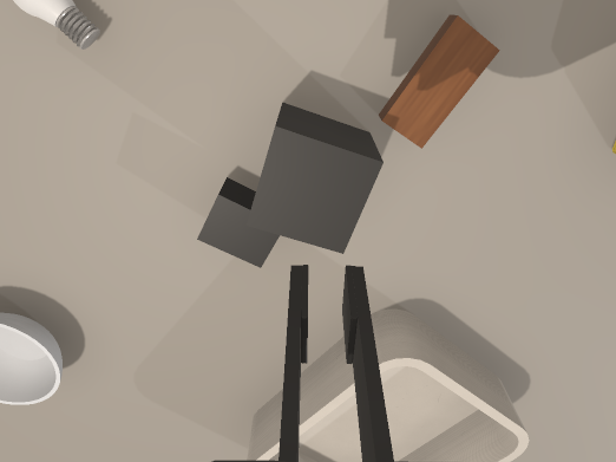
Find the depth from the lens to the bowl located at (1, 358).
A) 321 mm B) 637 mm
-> A
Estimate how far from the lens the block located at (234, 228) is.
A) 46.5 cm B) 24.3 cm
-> B
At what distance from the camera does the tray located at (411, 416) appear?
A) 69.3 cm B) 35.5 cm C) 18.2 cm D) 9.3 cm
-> B
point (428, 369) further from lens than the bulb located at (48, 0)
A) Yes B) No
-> A
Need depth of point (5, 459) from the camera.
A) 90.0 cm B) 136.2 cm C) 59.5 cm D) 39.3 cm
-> D
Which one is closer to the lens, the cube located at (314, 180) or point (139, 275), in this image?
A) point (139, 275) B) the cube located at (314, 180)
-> B
